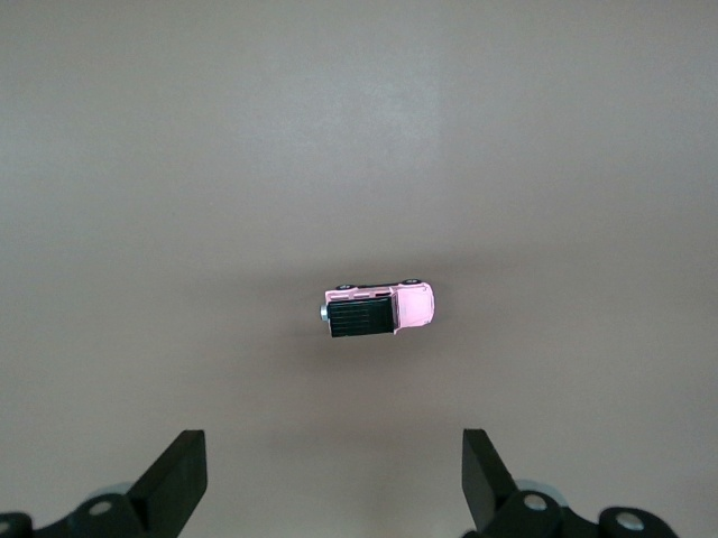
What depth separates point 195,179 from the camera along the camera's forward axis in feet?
1.63

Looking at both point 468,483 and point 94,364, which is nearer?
point 468,483

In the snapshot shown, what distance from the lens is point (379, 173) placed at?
494mm

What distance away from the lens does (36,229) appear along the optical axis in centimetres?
51.0

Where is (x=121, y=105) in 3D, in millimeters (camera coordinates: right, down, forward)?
(-268, -187, 480)

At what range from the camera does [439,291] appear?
52.2 centimetres

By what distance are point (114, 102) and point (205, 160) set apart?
0.382ft

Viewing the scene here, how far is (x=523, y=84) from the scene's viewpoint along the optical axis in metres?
0.47

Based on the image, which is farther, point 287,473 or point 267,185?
point 287,473

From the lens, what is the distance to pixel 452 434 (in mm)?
561

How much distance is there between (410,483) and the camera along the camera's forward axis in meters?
0.58

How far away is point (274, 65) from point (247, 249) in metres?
0.21

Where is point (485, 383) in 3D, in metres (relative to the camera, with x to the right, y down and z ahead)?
(0.154, 0.139, 0.546)

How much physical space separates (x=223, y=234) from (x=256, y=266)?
52 millimetres

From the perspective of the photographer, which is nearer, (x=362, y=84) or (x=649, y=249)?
(x=362, y=84)

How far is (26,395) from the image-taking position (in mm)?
555

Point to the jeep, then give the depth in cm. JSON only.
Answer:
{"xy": [376, 309], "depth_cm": 45.5}

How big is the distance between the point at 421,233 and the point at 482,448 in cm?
39.1
